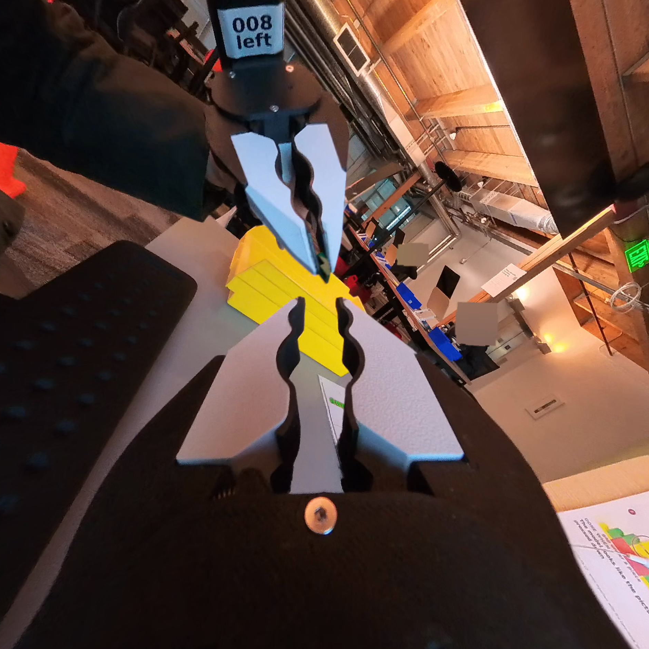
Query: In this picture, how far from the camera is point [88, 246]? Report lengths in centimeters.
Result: 122 cm, roughly.
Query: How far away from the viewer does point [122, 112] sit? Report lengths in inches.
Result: Around 9 in.
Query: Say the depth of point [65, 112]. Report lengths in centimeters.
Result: The depth is 23 cm.
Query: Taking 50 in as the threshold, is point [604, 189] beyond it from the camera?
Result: yes
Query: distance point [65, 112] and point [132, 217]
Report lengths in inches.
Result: Best guess: 65 in.
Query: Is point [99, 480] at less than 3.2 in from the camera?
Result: no
